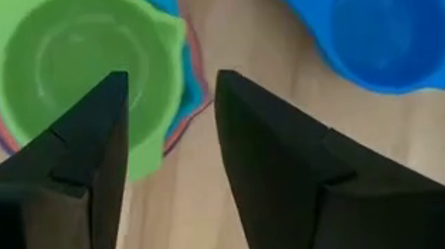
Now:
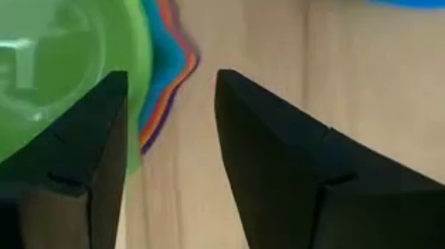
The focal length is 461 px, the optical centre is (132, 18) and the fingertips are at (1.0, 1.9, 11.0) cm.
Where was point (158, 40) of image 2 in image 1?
[187, 83]
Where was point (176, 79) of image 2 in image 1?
[193, 112]
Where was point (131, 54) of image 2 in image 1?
[168, 92]
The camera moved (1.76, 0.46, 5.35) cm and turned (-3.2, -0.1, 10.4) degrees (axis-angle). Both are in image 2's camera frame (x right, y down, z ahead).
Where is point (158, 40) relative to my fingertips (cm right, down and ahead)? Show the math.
In image 1: (187, 83)
Lens distortion: small
Without the rotation = (187, 83) rotated by (3.2, 0.1, -10.4) degrees = (196, 46)
Shift in x = 196 - 158 = 38 px
Pixels from centre = 196 - 132 = 64 px
Depth = (focal length × move right - pixels from centre × move ahead) / shift = (461 × 1.76 - 64 × 5.35) / 38 = (811.36 - 342.4) / 38 = 468.96 / 38 = 12.3 cm
Right of the camera = (x - centre x) × depth / focal length = (158 - 132) × 12.3 / 461 = 0.7 cm
Down from the camera = (y - centre y) × depth / focal length = (40 - 18) × 12.3 / 461 = 0.6 cm
From the fingertips = (right, down, depth) - fingertips = (0.7, 0.6, 12.3) - (1.0, 1.9, 11.0) = (-0.3, -1.3, 1.3) cm
If I closed now, would that point be between the fingertips? no
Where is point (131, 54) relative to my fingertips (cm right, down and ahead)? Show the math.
In image 1: (168, 92)
Lens distortion: small
Without the rotation = (168, 92) rotated by (3.2, 0.1, -10.4) degrees = (179, 58)
Shift in x = 179 - 131 = 48 px
Pixels from centre = 179 - 132 = 47 px
Depth = (focal length × move right - pixels from centre × move ahead) / shift = (461 × 1.76 - 47 × 5.35) / 48 = (811.36 - 251.45) / 48 = 559.91 / 48 = 11.7 cm
Right of the camera = (x - centre x) × depth / focal length = (131 - 132) × 11.7 / 461 = 0.0 cm
Down from the camera = (y - centre y) × depth / focal length = (54 - 18) × 11.7 / 461 = 0.9 cm
From the fingertips = (right, down, depth) - fingertips = (0.0, 0.9, 11.7) - (1.0, 1.9, 11.0) = (-1.0, -1.0, 0.7) cm
If I closed now, would that point be between the fingertips? maybe
